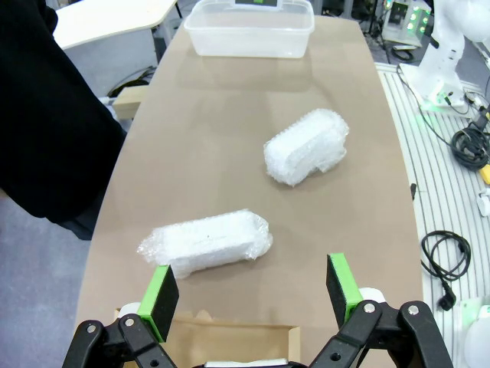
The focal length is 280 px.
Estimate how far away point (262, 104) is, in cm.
59.6
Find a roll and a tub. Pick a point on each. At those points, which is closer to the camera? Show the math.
Roll: pixel (207, 242), depth: about 37.2 cm
Tub: pixel (249, 29), depth: about 58.4 cm
Comparison: 37.2 < 58.4
Closer to the camera: roll
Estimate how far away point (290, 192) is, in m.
0.491
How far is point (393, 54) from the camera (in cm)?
206.8
